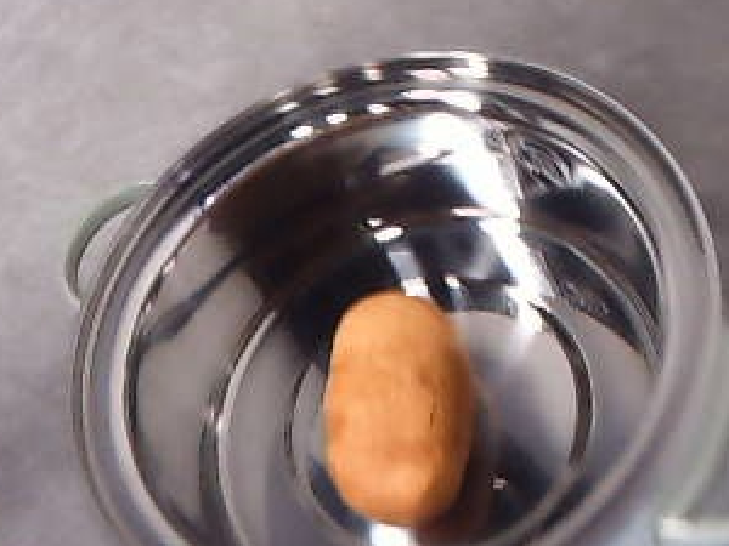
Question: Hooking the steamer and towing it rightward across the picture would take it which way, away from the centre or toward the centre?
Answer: toward the centre

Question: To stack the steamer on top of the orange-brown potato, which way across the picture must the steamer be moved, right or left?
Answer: right

